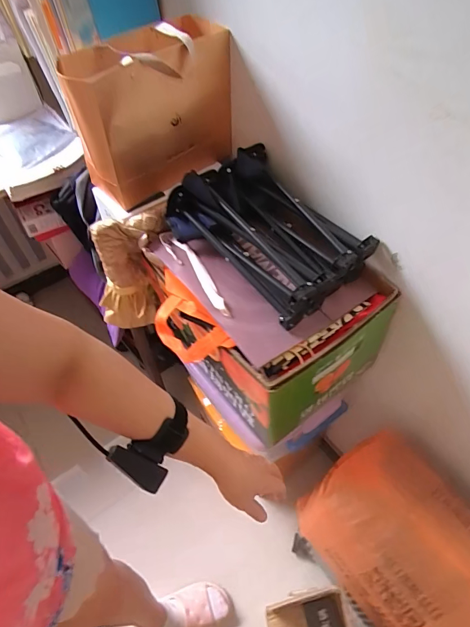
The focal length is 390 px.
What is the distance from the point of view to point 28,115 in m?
1.112

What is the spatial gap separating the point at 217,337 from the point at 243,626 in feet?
3.060

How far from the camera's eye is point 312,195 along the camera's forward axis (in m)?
1.091

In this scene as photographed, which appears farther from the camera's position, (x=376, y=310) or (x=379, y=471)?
(x=379, y=471)

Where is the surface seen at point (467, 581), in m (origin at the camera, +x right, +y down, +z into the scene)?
(0.382, 0.440, 0.641)

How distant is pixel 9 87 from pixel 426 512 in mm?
1451

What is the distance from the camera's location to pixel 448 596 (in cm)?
63.7

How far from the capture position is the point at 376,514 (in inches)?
27.96

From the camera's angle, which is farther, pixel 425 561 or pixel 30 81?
pixel 30 81

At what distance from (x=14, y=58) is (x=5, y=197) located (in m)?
0.403

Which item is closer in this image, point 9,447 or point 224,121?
point 9,447

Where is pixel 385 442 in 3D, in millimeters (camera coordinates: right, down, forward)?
(299, 256, 774)

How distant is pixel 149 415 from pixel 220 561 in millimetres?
998

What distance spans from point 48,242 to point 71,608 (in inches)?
37.29

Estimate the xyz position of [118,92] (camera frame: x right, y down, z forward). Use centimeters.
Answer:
(-19.7, -37.2, 65.1)

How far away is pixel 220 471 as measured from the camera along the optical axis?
473 millimetres

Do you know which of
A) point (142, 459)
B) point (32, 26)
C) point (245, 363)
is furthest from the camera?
point (32, 26)

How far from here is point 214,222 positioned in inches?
27.25

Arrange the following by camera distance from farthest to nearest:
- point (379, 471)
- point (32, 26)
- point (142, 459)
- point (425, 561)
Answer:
point (32, 26) > point (379, 471) > point (425, 561) > point (142, 459)

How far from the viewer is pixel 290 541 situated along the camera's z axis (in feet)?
3.883

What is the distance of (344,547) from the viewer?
0.731m

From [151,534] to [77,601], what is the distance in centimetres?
73.7

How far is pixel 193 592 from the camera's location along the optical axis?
1.097m
